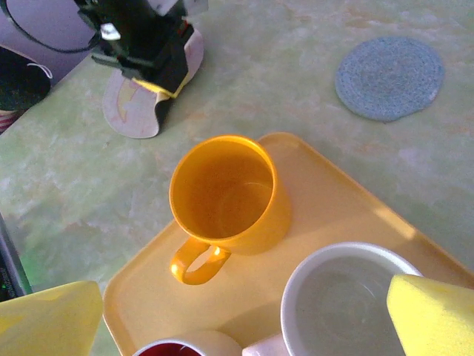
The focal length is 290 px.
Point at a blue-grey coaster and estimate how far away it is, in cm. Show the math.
Location: (389, 78)
Endpoints: (337, 94), (441, 61)
Apparent span = √((441 − 337)² + (94 − 61)²) = 109 px
Physical span ≈ 10.8 cm
Distance from the camera = focal length × physical span / apparent span = 290 × 10.8 / 109 = 28.7 cm
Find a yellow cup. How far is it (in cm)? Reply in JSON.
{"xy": [225, 189], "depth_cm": 29.3}
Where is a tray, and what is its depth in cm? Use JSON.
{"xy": [348, 186], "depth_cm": 27.5}
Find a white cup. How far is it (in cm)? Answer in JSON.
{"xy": [348, 297], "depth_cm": 23.7}
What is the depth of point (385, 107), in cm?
29.4
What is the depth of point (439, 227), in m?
0.246
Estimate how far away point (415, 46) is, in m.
0.309
